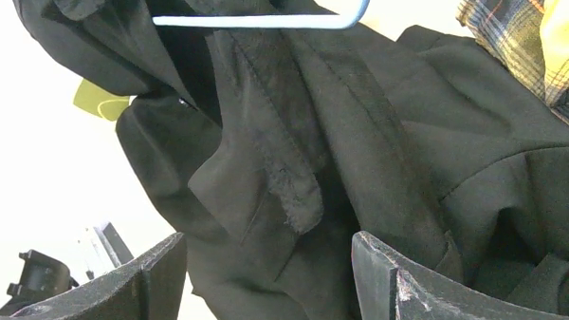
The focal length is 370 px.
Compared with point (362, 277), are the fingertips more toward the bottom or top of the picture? The fingertips are closer to the top edge than point (362, 277).
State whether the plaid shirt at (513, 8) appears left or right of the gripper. Right, as far as I can tell.
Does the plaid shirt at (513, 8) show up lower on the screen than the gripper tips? No.
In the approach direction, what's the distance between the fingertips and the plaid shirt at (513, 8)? The plaid shirt at (513, 8) is 171 millimeters ahead.
